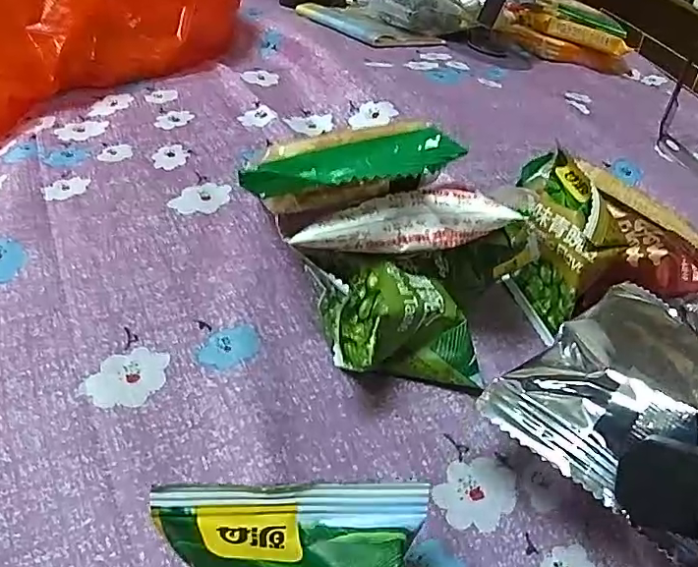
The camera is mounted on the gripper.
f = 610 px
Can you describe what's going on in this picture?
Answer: Several small snack packets, many of them green, are scattered on a cloth-covered table, with a bright plastic bag and other items around them.
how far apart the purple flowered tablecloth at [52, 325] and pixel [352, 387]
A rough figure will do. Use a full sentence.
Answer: The segment joining the purple flowered tablecloth at [52, 325] and pixel [352, 387] has a length of 10 centimetres.
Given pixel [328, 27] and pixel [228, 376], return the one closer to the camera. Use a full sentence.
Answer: Between pixel [328, 27] and pixel [228, 376], the one that comes first in depth is pixel [228, 376].
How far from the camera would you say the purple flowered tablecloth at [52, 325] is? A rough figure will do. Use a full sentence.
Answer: The camera is separated from the purple flowered tablecloth at [52, 325] by 18 centimetres.
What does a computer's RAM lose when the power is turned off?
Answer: The data stored in it
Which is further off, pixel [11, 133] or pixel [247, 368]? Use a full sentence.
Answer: Of pixel [11, 133] and pixel [247, 368], the one with the larger depth is pixel [11, 133].
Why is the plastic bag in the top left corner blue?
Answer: The plastic bag in the top left corner is actually orange-red, not blue.
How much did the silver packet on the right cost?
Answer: I can't tell its price from the photo.
